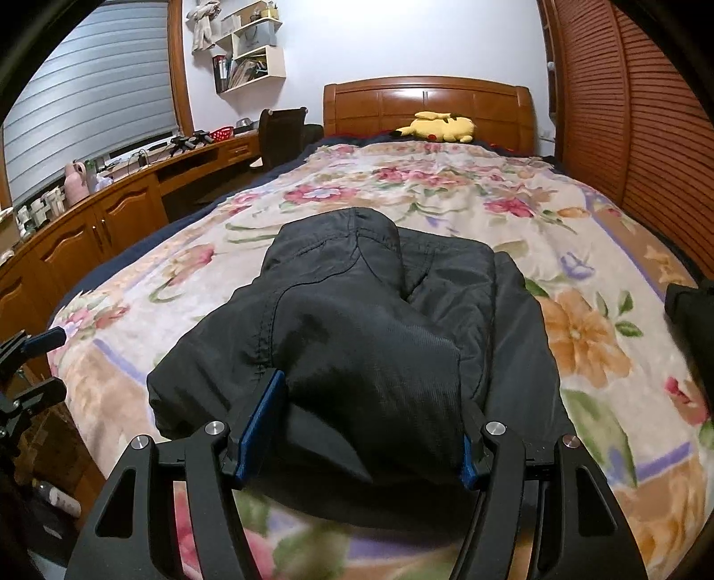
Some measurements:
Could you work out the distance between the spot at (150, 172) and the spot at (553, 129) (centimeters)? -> Approximately 223.0 centimeters
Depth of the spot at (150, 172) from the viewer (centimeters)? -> Approximately 92.0 centimeters
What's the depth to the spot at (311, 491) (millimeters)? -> Approximately 98 millimeters
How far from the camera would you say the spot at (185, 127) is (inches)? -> Approximately 54.4 inches
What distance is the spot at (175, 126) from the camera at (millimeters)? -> Approximately 1320 millimeters
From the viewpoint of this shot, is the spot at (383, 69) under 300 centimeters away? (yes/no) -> Yes
